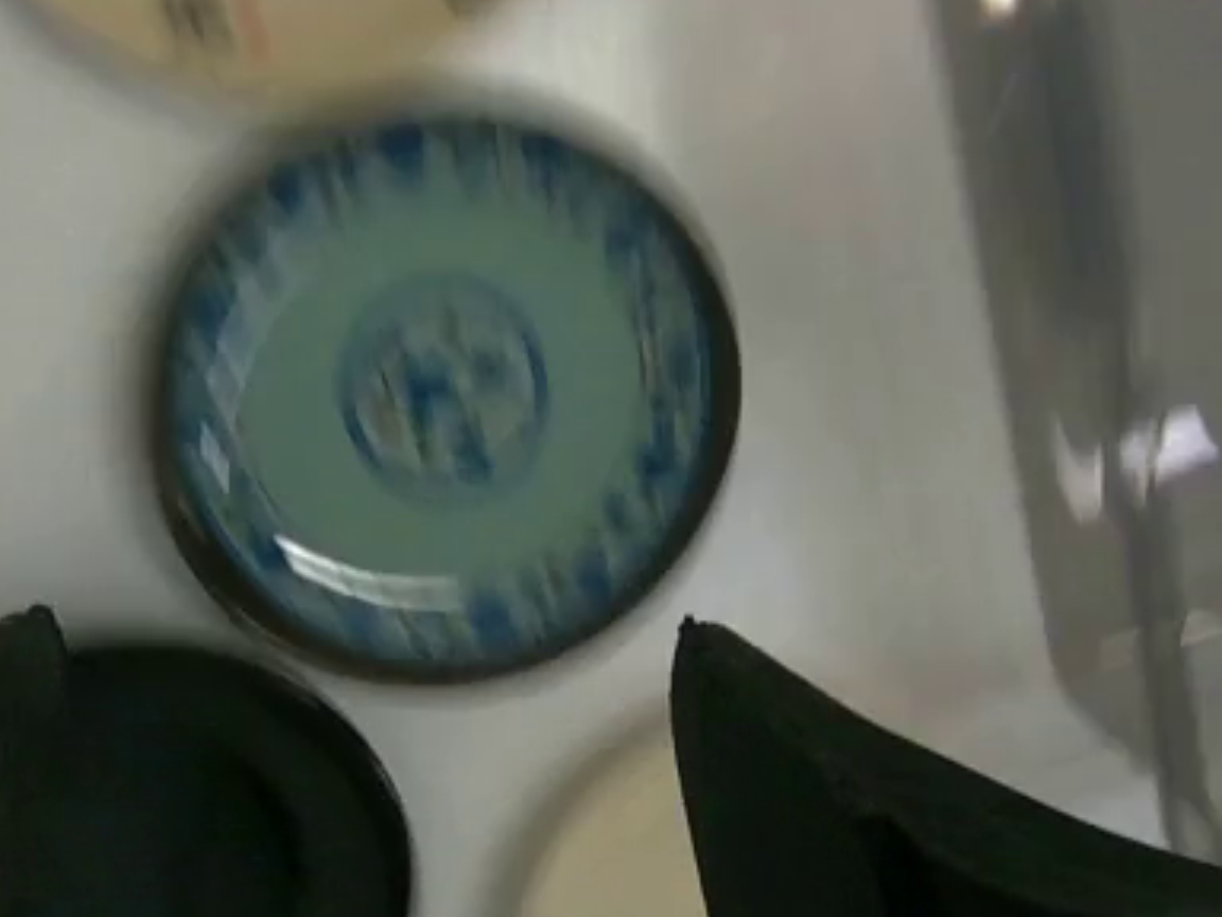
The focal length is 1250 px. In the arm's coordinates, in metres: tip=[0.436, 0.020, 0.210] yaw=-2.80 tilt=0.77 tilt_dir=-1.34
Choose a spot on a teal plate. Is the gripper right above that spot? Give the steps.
Teal plate: pixel (443, 405)
Where the gripper would land: (333, 495)
Gap right in the image ≈ 0.030 m
Gap up in the image ≈ 0.023 m
Image right, in the arm's axes = (cos(yaw), sin(yaw)) = (cos(-2.80), sin(-2.80)) = (-0.942, -0.335)
Image up, in the arm's axes = (-sin(yaw), cos(yaw)) = (0.335, -0.942)
Move = gap right · image right + gap up · image up = 0.030 · (-0.942, -0.335) + 0.023 · (0.335, -0.942) = (-0.021, -0.032) m
New position = tip + move = (0.436, 0.020) + (-0.021, -0.032) = (0.415, -0.012) m
Length of the move = √((-0.021)² + (-0.032)²) = 0.038 m
Lined up (within 0.02 m)? 0.038 ≥ 0.02, so no
